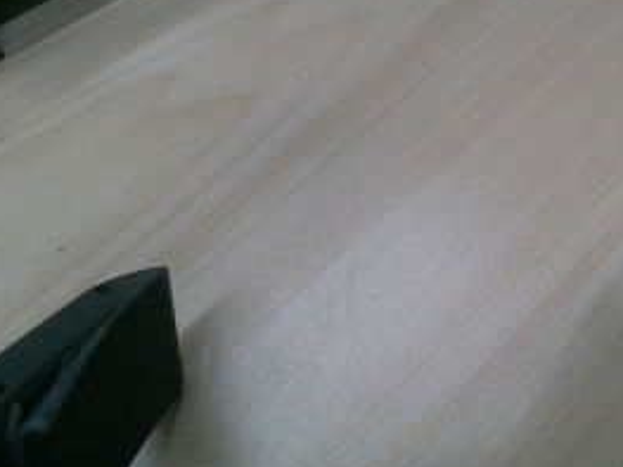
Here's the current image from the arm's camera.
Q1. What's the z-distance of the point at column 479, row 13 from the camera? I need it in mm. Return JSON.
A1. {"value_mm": 178}

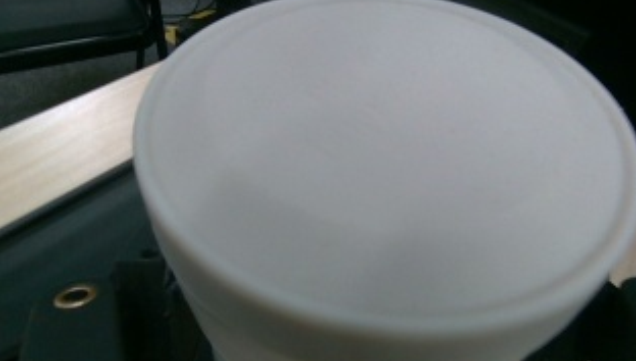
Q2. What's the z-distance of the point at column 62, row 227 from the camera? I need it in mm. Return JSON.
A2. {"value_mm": 278}

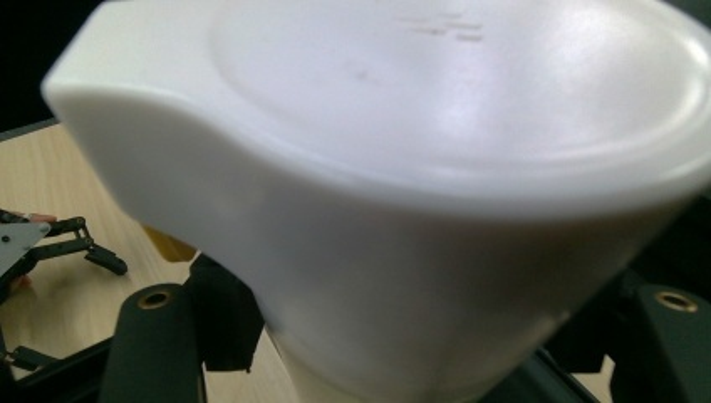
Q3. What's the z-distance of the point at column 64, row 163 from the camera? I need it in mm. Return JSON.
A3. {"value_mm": 481}

